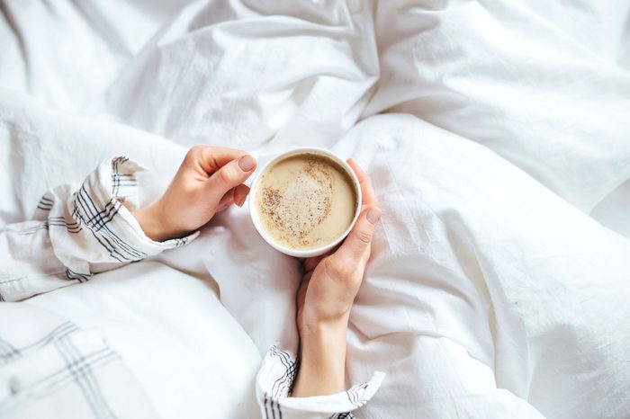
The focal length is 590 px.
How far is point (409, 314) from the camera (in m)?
0.490
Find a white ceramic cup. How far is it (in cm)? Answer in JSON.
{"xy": [255, 193], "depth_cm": 49.0}
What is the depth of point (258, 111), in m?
0.575
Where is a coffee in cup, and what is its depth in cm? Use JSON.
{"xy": [305, 201], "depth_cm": 49.0}
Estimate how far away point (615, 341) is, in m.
0.481
